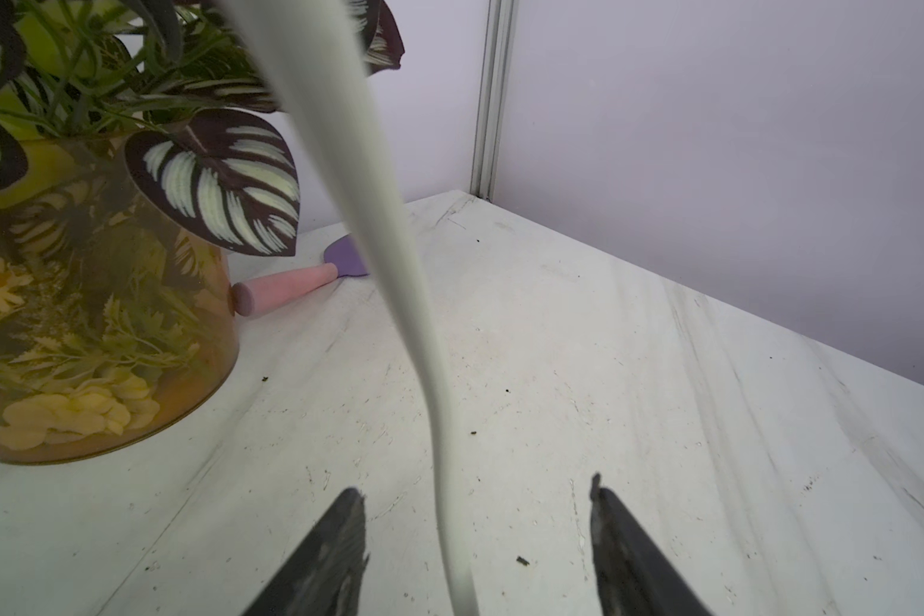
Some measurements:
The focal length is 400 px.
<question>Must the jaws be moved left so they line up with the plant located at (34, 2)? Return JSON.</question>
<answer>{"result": true}</answer>
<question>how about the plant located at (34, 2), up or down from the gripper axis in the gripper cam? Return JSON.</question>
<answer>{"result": "up"}</answer>
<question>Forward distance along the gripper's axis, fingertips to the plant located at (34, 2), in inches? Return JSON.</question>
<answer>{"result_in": 2.8}</answer>
